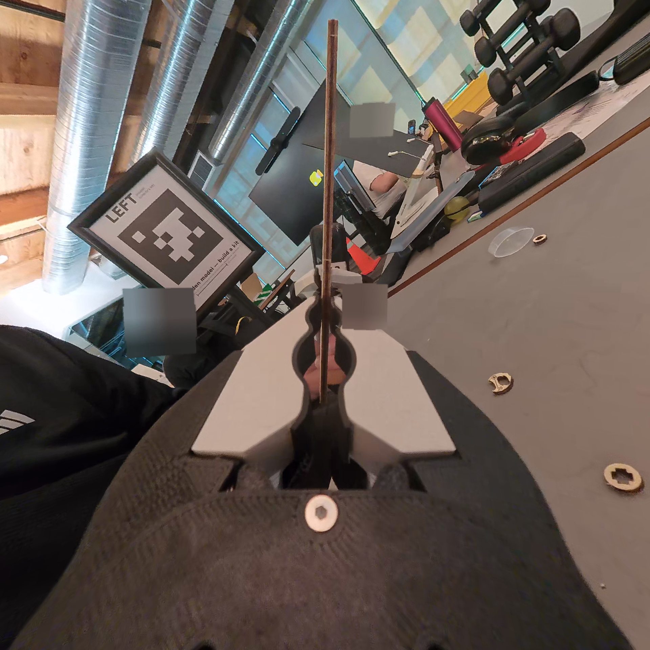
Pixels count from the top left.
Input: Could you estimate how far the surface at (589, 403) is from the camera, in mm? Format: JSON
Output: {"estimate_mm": 160}
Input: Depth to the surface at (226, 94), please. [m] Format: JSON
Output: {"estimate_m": 4.146}
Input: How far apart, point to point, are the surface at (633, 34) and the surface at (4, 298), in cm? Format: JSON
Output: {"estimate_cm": 537.2}
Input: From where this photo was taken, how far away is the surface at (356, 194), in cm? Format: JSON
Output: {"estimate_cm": 162.9}
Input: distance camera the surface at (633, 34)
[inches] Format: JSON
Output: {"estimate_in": 21.5}
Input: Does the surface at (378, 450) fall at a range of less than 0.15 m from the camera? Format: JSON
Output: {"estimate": true}
